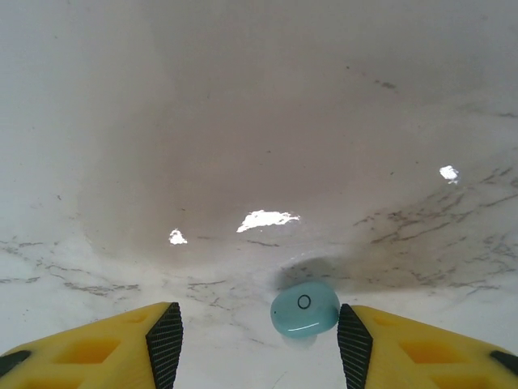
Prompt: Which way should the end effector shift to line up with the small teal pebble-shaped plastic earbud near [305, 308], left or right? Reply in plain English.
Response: Confirmed: right.

